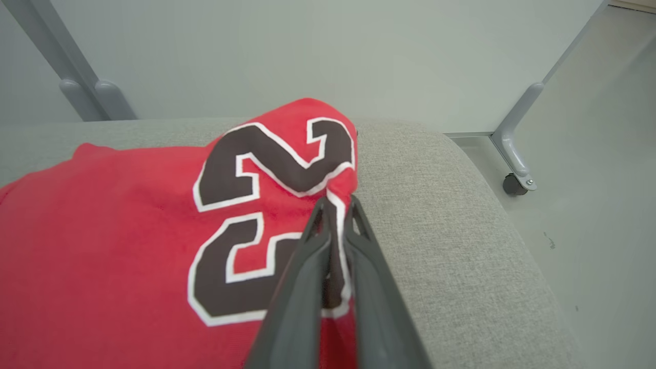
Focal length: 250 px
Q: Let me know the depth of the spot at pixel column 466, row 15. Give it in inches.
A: 18.2 inches
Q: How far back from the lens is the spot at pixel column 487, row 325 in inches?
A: 6.3 inches
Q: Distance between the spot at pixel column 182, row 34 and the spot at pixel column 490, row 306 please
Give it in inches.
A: 21.3 inches
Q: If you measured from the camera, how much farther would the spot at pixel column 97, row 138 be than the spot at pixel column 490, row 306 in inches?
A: 2.0 inches
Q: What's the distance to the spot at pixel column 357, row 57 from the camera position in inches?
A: 19.6 inches
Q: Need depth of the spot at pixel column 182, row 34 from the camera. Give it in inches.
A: 16.1 inches
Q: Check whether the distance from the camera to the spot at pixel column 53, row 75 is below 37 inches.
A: yep
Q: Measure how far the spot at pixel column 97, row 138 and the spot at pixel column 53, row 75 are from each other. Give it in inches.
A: 15.0 inches
